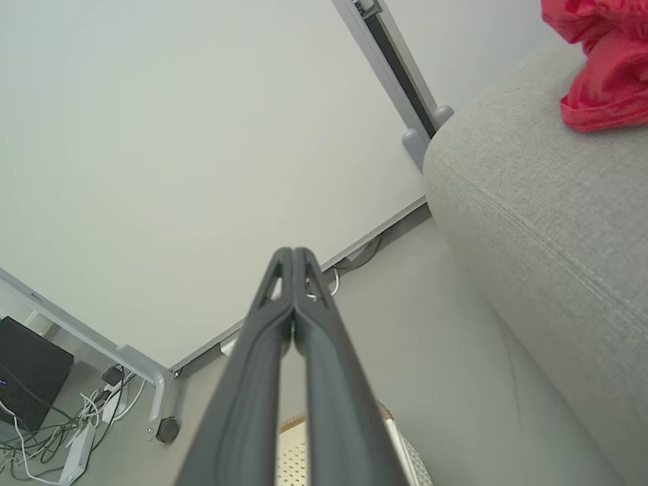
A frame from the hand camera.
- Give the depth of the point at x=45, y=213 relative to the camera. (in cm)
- About 69.0 centimetres from the camera.
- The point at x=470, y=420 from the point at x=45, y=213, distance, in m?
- I get 0.935 metres.
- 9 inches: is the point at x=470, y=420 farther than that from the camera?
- Yes
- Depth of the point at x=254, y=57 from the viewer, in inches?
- Around 24.2 inches.
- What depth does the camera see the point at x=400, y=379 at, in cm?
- Approximately 63.5 centimetres.
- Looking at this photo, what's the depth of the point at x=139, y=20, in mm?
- I'd estimate 548 millimetres.
